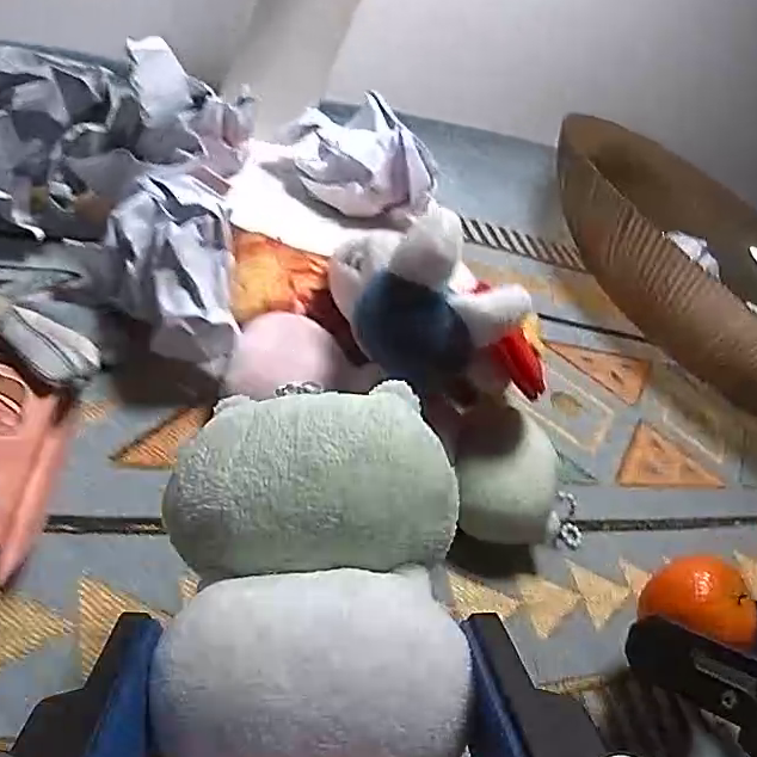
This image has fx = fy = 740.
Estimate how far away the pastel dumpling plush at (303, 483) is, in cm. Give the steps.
Physical size ≈ 5.4 cm
Edges: (163, 497), (453, 470)
Size in pixels = √((453 - 163)² + (497 - 470)²) = 291 px
Distance = focal length · physical size / size in pixels = 740 · 5.4 / 291 = 13.7 cm
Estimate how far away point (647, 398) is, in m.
0.35
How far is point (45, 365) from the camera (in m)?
0.18
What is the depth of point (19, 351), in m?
0.18
